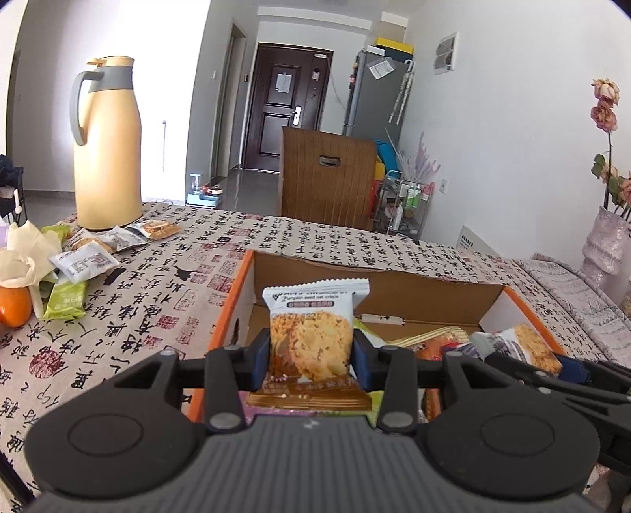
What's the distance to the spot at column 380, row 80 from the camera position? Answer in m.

2.50

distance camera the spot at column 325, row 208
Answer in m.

1.14

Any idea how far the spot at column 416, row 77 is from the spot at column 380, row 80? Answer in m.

0.37

